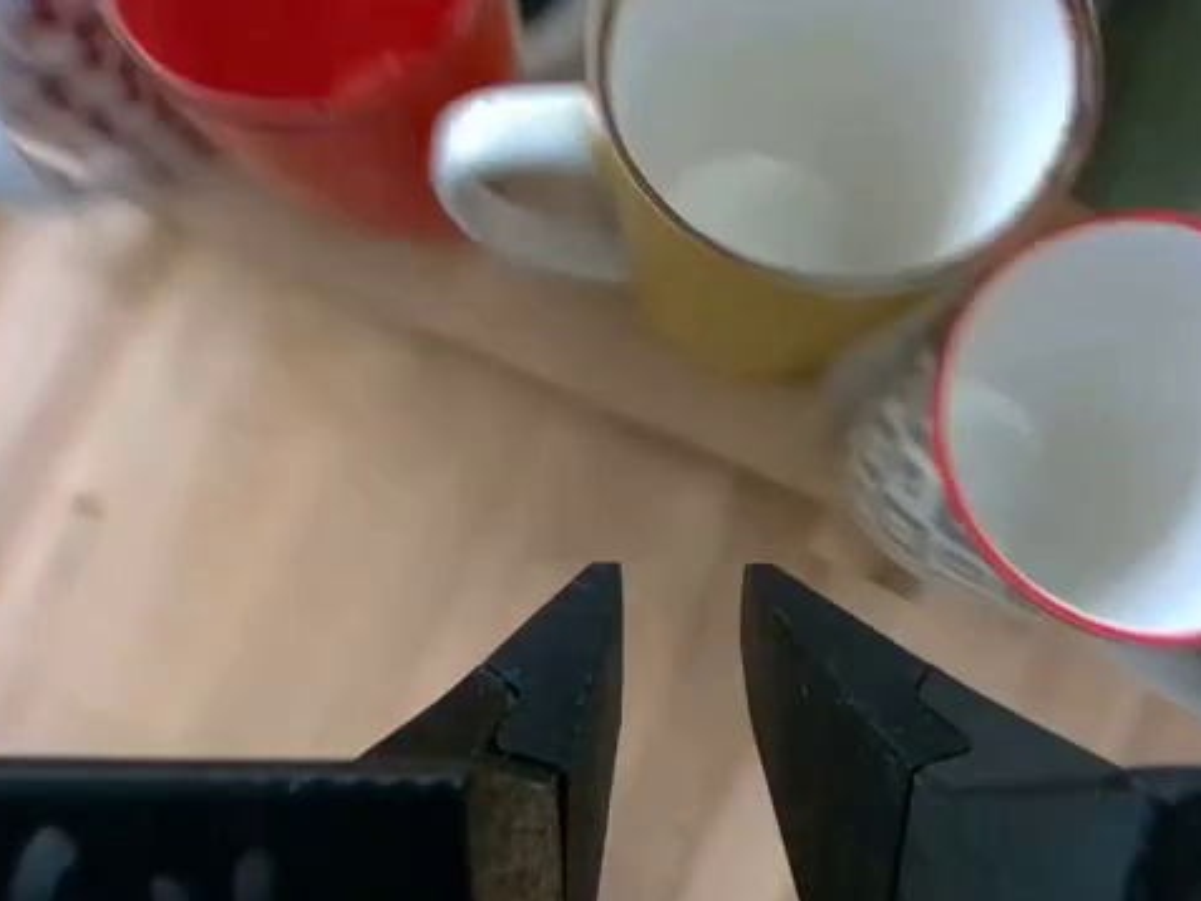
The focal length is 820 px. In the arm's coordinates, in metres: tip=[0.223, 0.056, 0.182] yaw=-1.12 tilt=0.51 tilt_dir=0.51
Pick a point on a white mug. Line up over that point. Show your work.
White mug: at (1111, 464)
Spot straight below the gripper: (663, 597)
Offset right in the image ~ 0.106 m
Offset up in the image ~ 0.032 m
Image right, in the arm's axes = (cos(yaw), sin(yaw)) = (cos(-1.12), sin(-1.12)) = (0.436, -0.900)
Image up, in the arm's axes = (-sin(yaw), cos(yaw)) = (0.900, 0.436)
Move = offset right * image right + offset up * image up = 0.106 * (0.436, -0.900) + 0.032 * (0.900, 0.436) = (0.075, -0.081) m
New position = tip + move = (0.223, 0.056) + (0.075, -0.081) = (0.298, -0.025) m
Length of the move = sqrt(0.075**2 + (-0.081)**2) = 0.110 m
Already lined up (within 0.02 m)? 0.110 >= 0.02, so no
